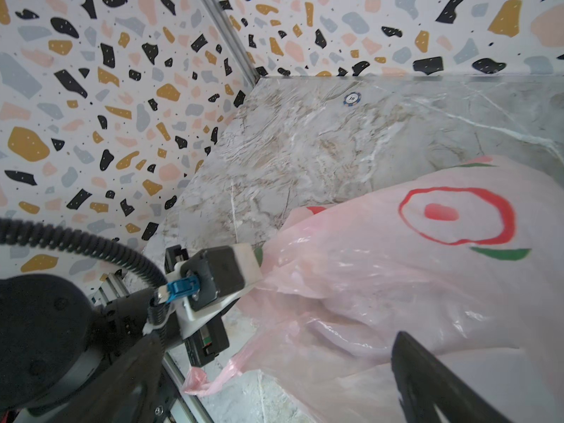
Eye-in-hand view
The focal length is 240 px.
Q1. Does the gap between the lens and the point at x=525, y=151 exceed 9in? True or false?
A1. True

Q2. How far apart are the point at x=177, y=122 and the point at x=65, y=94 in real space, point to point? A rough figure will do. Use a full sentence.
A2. Between the point at x=177, y=122 and the point at x=65, y=94, the distance is 25cm.

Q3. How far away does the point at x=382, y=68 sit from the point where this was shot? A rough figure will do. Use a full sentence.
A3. The point at x=382, y=68 appears at a camera distance of 56cm.

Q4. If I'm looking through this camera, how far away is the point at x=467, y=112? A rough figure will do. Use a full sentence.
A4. Relative to the camera, the point at x=467, y=112 sits at a depth of 42cm.

